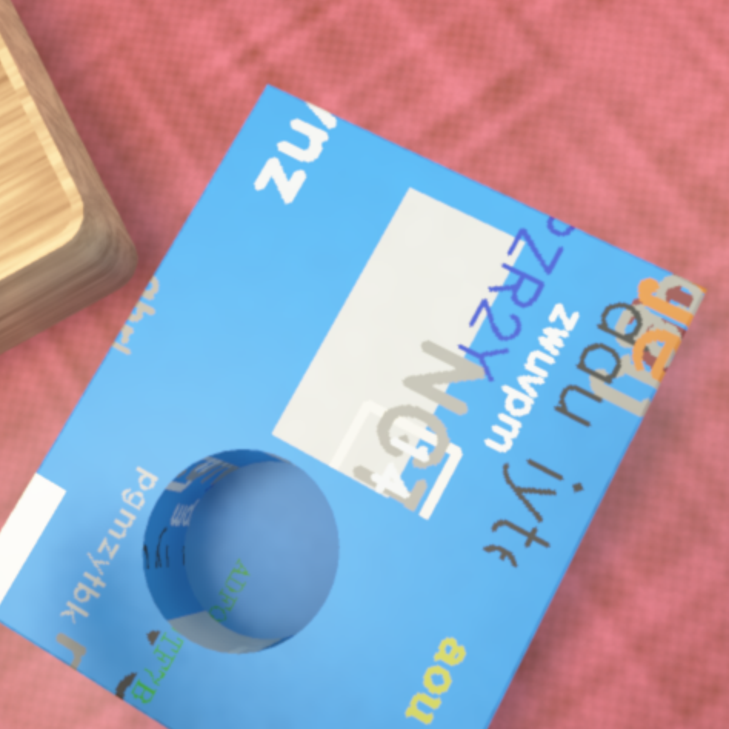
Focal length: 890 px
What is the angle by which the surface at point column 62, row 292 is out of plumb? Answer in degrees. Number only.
0
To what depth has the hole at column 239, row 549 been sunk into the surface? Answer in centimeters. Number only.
1.9
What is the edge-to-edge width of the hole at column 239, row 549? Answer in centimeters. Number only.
2.8
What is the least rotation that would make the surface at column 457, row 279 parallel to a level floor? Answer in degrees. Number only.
0
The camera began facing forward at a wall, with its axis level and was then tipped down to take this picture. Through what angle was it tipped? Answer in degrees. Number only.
77
